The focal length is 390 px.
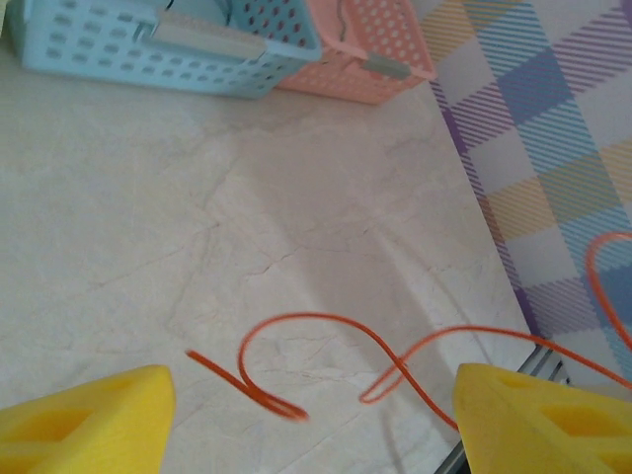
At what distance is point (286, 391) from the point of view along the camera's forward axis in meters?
0.297

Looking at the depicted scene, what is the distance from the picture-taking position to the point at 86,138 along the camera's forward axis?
0.848ft

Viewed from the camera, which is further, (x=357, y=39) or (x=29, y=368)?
(x=357, y=39)

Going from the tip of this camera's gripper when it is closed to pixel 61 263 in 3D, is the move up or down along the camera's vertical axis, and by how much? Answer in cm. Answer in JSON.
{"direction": "up", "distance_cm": 2.0}

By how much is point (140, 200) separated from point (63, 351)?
0.350 ft

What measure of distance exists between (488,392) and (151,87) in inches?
12.29

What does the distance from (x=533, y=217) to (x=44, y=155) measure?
0.675 m

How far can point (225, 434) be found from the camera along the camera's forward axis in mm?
257

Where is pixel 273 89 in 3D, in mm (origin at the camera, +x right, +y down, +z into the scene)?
(-38, -151, 393)

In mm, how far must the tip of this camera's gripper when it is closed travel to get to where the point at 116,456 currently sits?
43

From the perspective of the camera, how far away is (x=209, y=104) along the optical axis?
33.5 cm

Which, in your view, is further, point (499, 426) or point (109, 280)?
point (109, 280)

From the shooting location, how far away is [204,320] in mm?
273

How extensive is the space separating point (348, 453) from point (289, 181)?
24.2 centimetres

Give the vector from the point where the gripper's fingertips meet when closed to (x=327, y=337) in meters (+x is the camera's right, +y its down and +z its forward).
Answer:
(0.014, 0.051, 0.247)

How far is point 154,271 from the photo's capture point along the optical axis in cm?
26.1

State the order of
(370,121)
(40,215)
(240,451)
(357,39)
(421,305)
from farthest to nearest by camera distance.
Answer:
(357,39)
(370,121)
(421,305)
(240,451)
(40,215)

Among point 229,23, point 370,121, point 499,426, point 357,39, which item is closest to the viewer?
point 499,426

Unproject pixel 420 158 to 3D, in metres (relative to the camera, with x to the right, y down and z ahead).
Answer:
(0.155, -0.113, 0.548)

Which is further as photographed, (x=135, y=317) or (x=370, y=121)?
(x=370, y=121)

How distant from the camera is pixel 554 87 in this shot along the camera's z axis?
0.595 meters

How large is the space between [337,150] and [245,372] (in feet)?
0.847

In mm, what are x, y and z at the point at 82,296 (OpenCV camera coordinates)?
(-136, 35, 229)

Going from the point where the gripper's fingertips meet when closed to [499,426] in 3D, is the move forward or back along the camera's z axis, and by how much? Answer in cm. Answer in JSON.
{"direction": "back", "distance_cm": 2.0}

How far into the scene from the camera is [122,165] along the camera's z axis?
0.883 feet

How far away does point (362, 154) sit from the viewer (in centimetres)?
46.1

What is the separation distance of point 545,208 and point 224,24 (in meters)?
0.558
